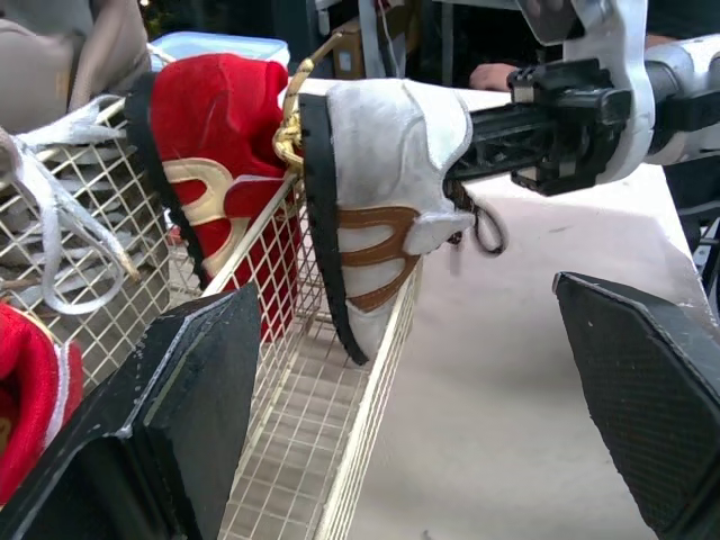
From where this photo was taken, how far away is the point at (236, 305), in inches?

The camera is 3.4 inches from the point at (236, 305).

The point at (469, 176) is how far from the camera, in inches?

Depth: 7.5 inches.

How much deeper does the point at (592, 260) sit in the image than the point at (653, 116), in inches?

Close to 6.8 inches.

Find the depth of the point at (690, 456). (in inches)

It's roughly 2.4 inches from the lens.

What's the depth of the point at (69, 369) in this frame, in inches?

4.7 inches from the camera.

